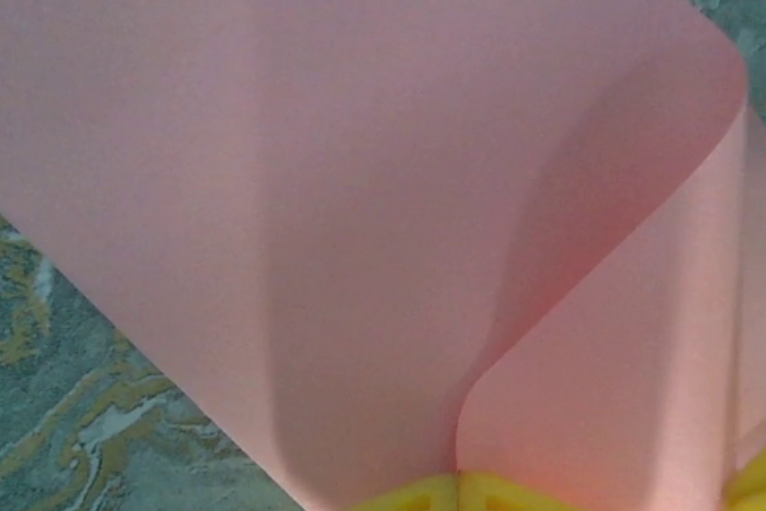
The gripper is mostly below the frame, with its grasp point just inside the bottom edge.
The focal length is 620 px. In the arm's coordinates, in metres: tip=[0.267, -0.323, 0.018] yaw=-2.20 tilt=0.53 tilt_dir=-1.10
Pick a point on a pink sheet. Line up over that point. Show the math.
Pink sheet: at (393, 164)
Spot straight below the gripper: (449, 503)
Error right in the image ≈ -0.008 m
Error up in the image ≈ 0.051 m
Image right, in the arm's axes = (cos(yaw), sin(yaw)) = (cos(-2.20), sin(-2.20)) = (-0.589, -0.808)
Image up, in the arm's axes = (-sin(yaw), cos(yaw)) = (0.808, -0.589)
Move = error right × image right + error up × image up = -0.008 × (-0.589, -0.808) + 0.051 × (0.808, -0.589) = (0.046, -0.024) m
Target = tip + move = (0.267, -0.323) + (0.046, -0.024) = (0.313, -0.347) m
Distance to move = √(0.046² + (-0.024)²) = 0.052 m
Lined up to begin with (within 0.02 m)? 0.052 ≥ 0.02, so no
